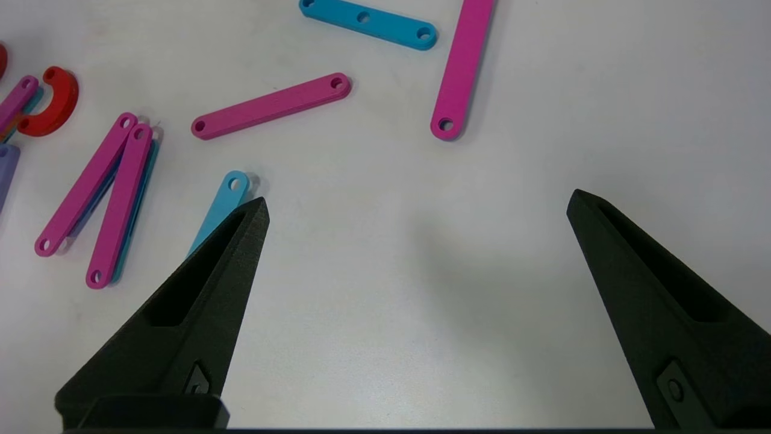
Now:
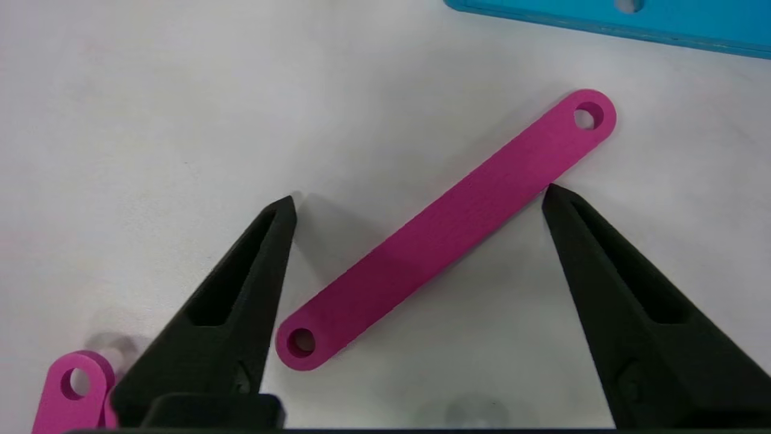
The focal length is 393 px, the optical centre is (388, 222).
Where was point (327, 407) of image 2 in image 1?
[202, 157]
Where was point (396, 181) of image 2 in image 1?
[258, 78]
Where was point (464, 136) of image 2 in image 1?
[288, 65]
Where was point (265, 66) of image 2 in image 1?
[231, 31]
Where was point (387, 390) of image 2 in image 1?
[225, 154]
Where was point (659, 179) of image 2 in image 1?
[353, 92]
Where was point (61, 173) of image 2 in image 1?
[151, 58]
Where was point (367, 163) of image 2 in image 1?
[251, 70]
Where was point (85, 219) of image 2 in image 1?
[152, 75]
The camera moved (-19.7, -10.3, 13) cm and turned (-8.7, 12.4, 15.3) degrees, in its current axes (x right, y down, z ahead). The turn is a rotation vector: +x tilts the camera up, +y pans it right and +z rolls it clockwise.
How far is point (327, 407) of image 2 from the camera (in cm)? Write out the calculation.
Match in image 1: (202, 157)
Lens distortion: small
With the camera's turn undone = (202, 157) rotated by (8.7, -12.4, -15.3) degrees = (55, 154)
Parallax in x = 55 − 327 = -272 px
Pixels from centre = 55 − 388 = -333 px
Depth = (focal length × move right − pixels from centre × move ahead) ÷ parallax = (393 × (-19.7) − (-333) × 13) ÷ (-272) = (-7742.1 − (-4329)) ÷ (-272) = -3413.1 ÷ (-272) = 12.5 cm
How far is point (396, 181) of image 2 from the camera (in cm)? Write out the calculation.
Match in image 1: (258, 78)
Lens distortion: small
With the camera's turn undone = (258, 78) rotated by (8.7, -12.4, -15.3) degrees = (91, 45)
Parallax in x = 91 − 396 = -305 px
Pixels from centre = 91 − 388 = -297 px
Depth = (focal length × move right − pixels from centre × move ahead) ÷ parallax = (393 × (-19.7) − (-297) × 13) ÷ (-305) = (-7742.1 − (-3861)) ÷ (-305) = -3881.1 ÷ (-305) = 12.7 cm
